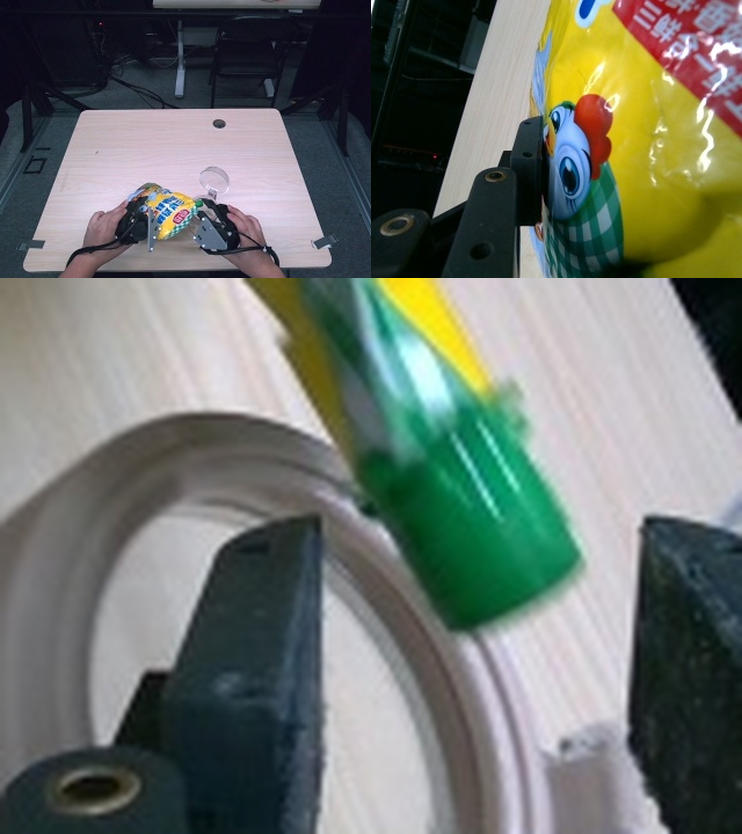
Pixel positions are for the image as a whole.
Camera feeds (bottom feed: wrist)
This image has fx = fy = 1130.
Operator: Give the depth of the green cap at x=474, y=535 relative to the camera. Measure in centimeters. Number only.
Robot: 10.5
Operator: Distance of the surface at x=588, y=680 from the lens, in centimeters? Number only.
Robot: 35.9
Operator: Please determine how far apart the green cap at x=474, y=535 and the surface at x=90, y=784 are. Measure in centimeters. Number only.
Robot: 4.6
Operator: depth check: the surface at x=495, y=826 beyond the surface at x=80, y=301?
Robot: no
Operator: How far is the surface at x=90, y=784 from me, looking through this camera, in centimeters? Number only.
Robot: 7.1
